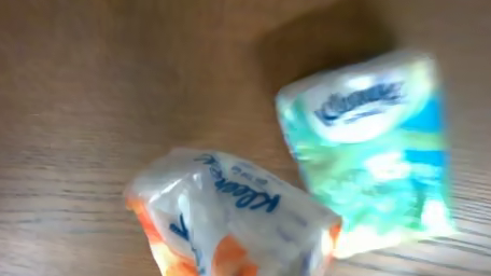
the packet located at (x=360, y=113)_width:
54 millimetres
the packet located at (x=360, y=113) estimated length:
76 millimetres
